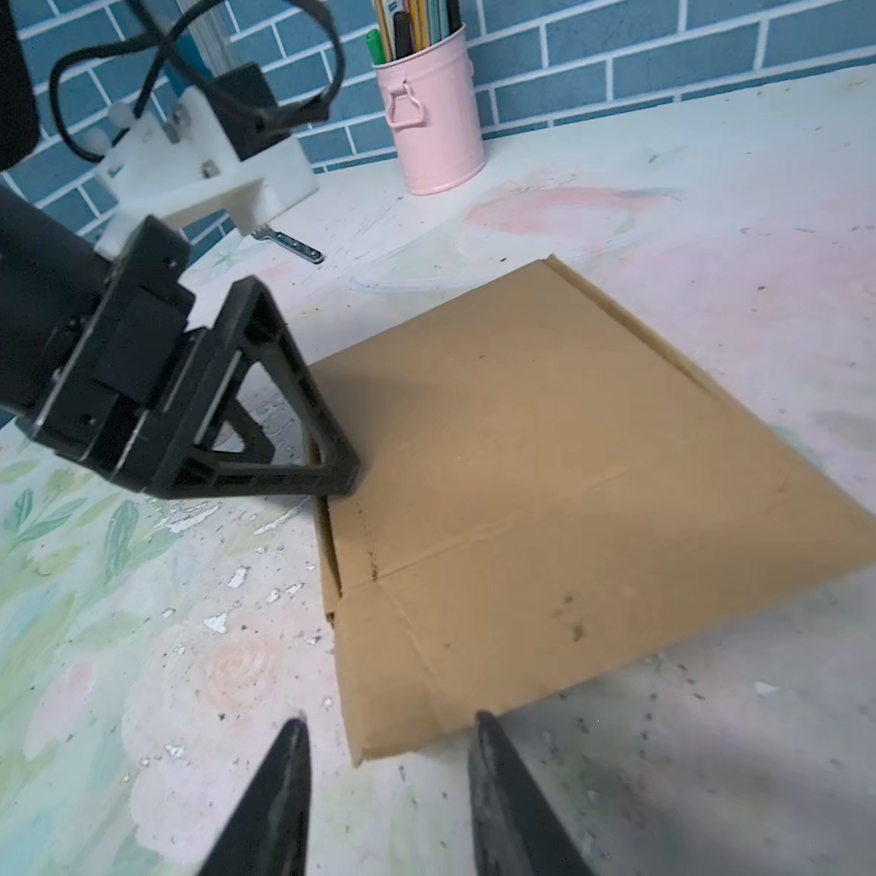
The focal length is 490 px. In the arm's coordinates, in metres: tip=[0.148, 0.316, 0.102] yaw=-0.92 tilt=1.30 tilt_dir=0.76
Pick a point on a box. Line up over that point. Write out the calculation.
Box: pixel (578, 509)
Spot straight below the gripper: (485, 850)
Offset right in the image ≈ 0.054 m
Offset up in the image ≈ 0.072 m
Image right, in the arm's axes = (cos(yaw), sin(yaw)) = (cos(-0.92), sin(-0.92)) = (0.606, -0.796)
Image up, in the arm's axes = (-sin(yaw), cos(yaw)) = (0.796, 0.606)
Move = offset right × image right + offset up × image up = 0.054 × (0.606, -0.796) + 0.072 × (0.796, 0.606) = (0.090, 0.001) m
New position = tip + move = (0.148, 0.316) + (0.090, 0.001) = (0.238, 0.317) m
Distance to move = √(0.090² + 0.001²) = 0.090 m
Lined up before moving (within 0.02 m)? 0.090 ≥ 0.02, so no
